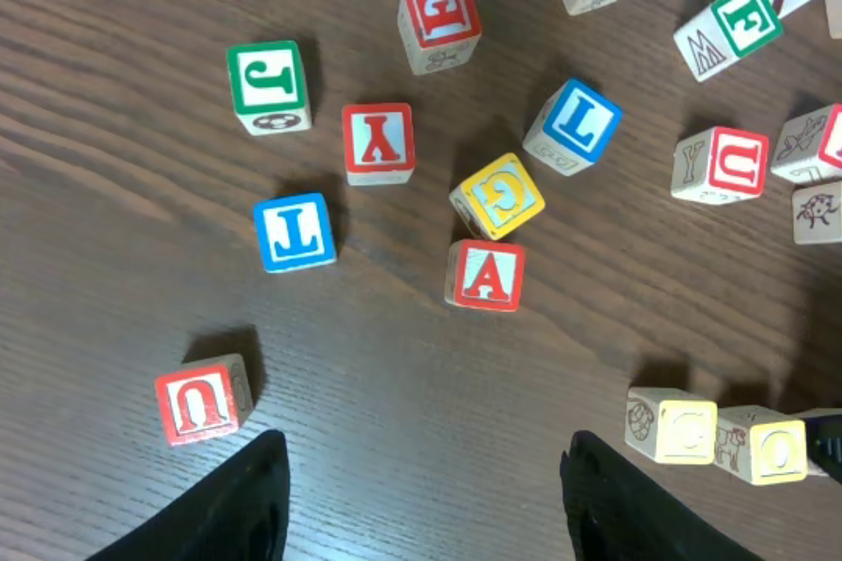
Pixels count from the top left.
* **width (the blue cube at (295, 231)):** 3.0 cm.
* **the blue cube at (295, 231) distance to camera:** 21.7 cm.
